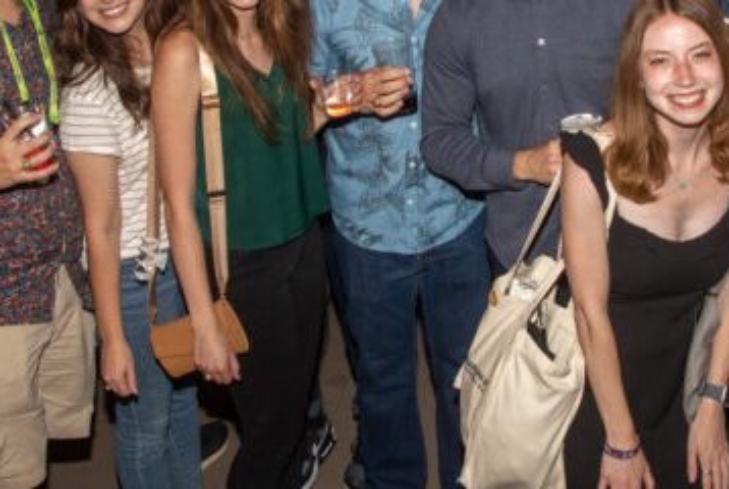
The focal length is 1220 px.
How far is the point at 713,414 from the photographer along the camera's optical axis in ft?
10.2

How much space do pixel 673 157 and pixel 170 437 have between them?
6.47 feet

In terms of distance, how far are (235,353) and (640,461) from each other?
121 centimetres

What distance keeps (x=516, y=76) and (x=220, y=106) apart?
0.87 m

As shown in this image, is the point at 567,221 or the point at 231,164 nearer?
the point at 567,221

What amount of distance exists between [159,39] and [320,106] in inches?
20.8

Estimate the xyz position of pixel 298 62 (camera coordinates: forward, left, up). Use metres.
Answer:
(3.66, 0.19, 0.54)

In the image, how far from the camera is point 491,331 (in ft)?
10.2

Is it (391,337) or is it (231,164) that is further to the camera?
(391,337)

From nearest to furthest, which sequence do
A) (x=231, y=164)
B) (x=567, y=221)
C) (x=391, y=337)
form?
(x=567, y=221), (x=231, y=164), (x=391, y=337)

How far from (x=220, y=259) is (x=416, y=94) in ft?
2.84

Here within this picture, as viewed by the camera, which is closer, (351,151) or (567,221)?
(567,221)

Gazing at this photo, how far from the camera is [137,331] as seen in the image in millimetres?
3751

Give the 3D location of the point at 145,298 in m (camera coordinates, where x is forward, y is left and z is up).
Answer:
(3.72, 0.64, -0.16)

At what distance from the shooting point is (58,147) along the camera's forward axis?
3.51 metres

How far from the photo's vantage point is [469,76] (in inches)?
146

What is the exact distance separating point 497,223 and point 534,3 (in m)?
0.69

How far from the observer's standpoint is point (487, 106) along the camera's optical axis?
146 inches

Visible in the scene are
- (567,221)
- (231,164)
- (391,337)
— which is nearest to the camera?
(567,221)

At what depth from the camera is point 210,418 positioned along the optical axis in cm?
532

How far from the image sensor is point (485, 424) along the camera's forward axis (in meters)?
3.12

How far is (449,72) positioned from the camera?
3.71 metres

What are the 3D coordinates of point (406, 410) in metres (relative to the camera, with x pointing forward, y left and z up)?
(4.27, -0.15, -0.57)
